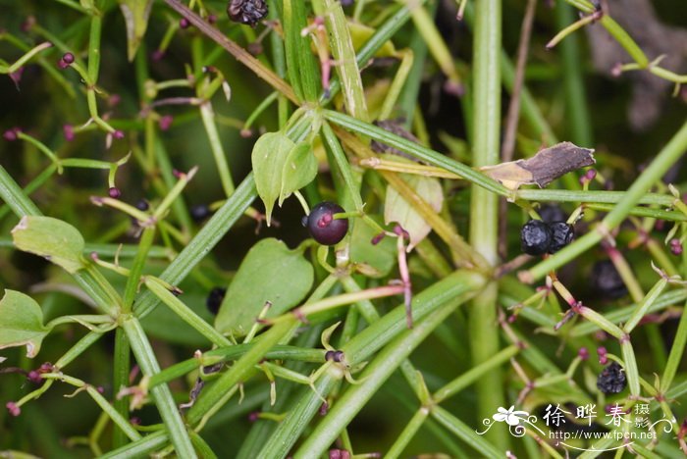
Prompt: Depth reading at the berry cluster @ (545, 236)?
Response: 12.7 centimeters

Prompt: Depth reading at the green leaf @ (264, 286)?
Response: 13.1 centimeters

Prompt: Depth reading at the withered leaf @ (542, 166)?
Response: 12.5 centimeters

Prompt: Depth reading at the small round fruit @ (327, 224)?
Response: 12.0 centimeters

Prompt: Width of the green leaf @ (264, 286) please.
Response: 0.8 centimeters

